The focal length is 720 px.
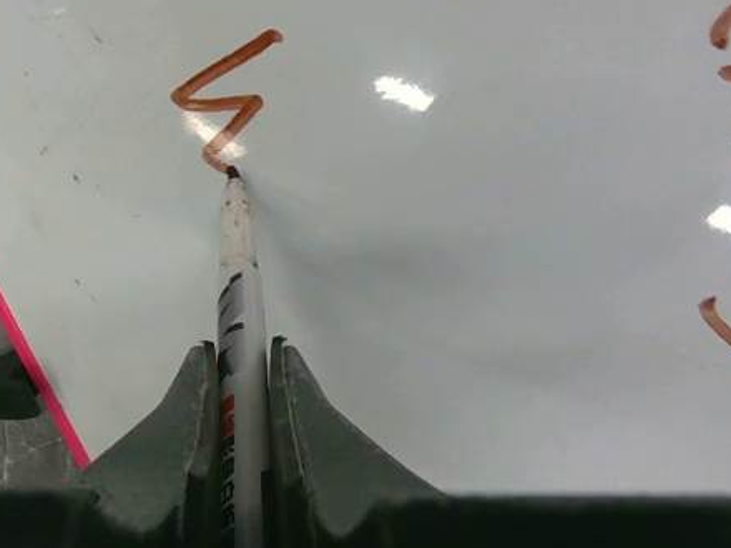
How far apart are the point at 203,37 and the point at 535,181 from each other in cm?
8.1

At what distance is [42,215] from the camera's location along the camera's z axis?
19.8cm

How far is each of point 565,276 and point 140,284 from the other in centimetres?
11.2

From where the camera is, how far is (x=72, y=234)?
0.20 metres

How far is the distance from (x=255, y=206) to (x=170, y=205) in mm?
25

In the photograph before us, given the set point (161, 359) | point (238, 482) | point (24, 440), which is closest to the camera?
point (238, 482)

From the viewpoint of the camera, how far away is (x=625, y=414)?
0.17m

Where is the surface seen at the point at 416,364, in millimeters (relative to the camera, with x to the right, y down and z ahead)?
(12, 23, 185)

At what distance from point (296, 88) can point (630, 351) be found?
0.09 m

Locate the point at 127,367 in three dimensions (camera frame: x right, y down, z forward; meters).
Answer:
(-0.074, 0.029, 0.214)

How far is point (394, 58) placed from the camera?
154mm

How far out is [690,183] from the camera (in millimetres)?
150

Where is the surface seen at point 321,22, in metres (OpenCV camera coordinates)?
(-0.010, -0.054, 0.154)

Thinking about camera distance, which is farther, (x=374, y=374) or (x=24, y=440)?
(x=24, y=440)

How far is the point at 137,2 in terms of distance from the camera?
0.16 meters

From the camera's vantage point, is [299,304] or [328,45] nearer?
[328,45]

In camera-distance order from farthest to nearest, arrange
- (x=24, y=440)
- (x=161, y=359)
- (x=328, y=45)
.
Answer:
(x=24, y=440) > (x=161, y=359) > (x=328, y=45)

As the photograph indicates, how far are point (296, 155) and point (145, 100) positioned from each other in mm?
42

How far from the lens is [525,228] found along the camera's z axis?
0.16 meters

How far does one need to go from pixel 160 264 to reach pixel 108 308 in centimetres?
2.6

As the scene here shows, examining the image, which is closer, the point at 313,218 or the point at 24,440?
the point at 313,218

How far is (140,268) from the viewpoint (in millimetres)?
196

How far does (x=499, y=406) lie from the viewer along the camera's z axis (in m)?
0.18
